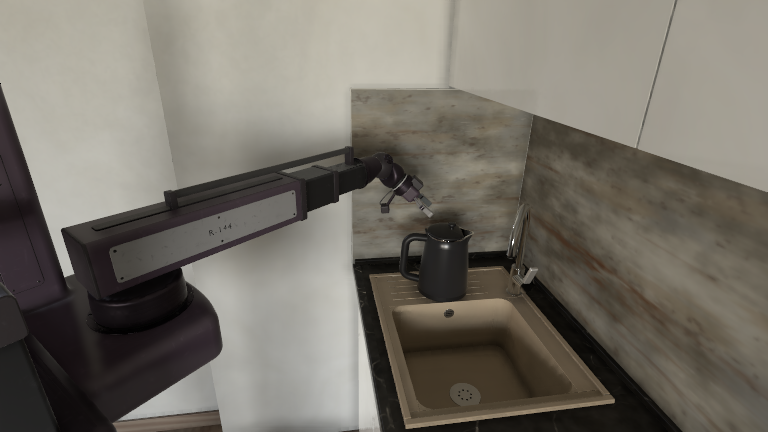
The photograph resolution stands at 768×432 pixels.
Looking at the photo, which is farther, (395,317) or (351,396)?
(351,396)

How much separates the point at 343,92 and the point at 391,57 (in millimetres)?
173

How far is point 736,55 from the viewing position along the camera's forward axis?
394mm

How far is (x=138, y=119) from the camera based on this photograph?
132.7 cm

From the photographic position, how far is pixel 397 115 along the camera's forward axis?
4.118ft

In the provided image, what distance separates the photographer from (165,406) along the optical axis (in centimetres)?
179.4

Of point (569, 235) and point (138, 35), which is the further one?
point (138, 35)

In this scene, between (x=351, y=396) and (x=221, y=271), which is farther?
(x=351, y=396)

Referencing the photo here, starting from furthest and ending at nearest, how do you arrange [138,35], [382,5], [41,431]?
[138,35], [382,5], [41,431]

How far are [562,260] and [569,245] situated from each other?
60 millimetres

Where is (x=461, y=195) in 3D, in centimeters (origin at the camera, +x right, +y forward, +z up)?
(26.5, 139.7, 7.0)

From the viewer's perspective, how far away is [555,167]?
1212 millimetres

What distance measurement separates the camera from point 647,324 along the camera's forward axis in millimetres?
891

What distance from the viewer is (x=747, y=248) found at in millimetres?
675

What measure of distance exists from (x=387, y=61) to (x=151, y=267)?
2.804ft

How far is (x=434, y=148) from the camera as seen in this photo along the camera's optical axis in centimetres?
131.6

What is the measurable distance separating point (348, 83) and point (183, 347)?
2.781ft

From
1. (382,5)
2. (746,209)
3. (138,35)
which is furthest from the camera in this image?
(138,35)

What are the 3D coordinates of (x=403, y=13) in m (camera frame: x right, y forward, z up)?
(0.055, 1.155, 0.573)

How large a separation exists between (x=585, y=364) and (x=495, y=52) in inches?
30.21

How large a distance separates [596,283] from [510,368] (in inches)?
14.54

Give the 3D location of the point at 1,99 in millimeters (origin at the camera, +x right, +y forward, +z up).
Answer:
(-558, 596, 170)

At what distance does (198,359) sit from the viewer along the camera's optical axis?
0.67 m
